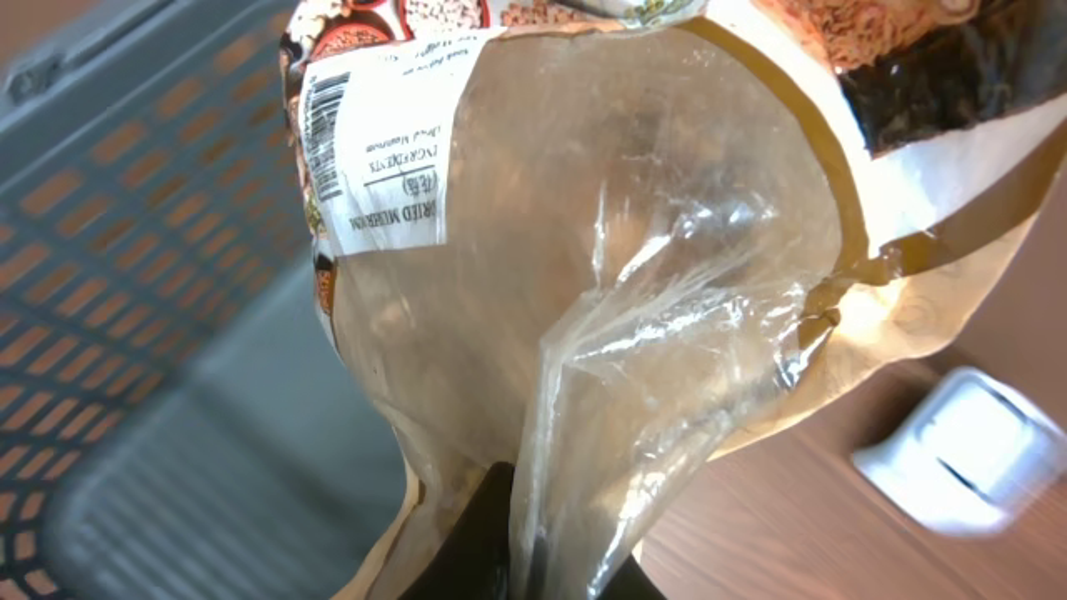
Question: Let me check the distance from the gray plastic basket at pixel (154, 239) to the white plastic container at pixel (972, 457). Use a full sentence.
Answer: The vector from the gray plastic basket at pixel (154, 239) to the white plastic container at pixel (972, 457) has a length of 654 millimeters.

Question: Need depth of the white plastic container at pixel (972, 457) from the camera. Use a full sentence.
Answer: Relative to the camera, the white plastic container at pixel (972, 457) sits at a depth of 472 millimeters.

